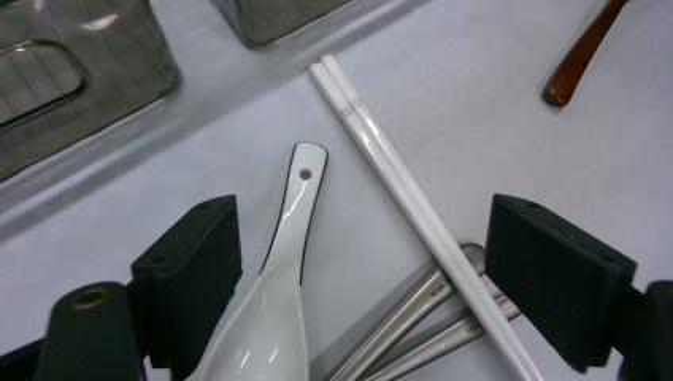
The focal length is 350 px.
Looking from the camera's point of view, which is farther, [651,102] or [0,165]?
[651,102]

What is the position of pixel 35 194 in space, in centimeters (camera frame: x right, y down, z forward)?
(-13.3, 0.2, 15.0)

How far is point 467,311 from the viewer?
170 mm

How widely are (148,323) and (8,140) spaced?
0.117m

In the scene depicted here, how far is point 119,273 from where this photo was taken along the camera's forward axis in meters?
0.149

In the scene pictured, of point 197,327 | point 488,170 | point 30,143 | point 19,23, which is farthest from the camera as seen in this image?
point 488,170

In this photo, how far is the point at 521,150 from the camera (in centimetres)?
19.7

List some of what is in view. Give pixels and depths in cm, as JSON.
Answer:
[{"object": "white ceramic spoon", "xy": [273, 286], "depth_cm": 15.3}]

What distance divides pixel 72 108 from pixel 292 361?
5.48 inches

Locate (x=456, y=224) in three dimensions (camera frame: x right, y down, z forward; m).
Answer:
(0.063, 0.018, 0.180)

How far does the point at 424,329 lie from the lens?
16.5 cm

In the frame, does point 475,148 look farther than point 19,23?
Yes

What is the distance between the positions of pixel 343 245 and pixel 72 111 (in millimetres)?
128

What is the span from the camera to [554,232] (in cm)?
7.6

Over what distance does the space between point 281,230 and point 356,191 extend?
45mm

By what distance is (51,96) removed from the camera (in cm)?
12.4

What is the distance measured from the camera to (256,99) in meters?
0.178

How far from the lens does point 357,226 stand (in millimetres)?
172
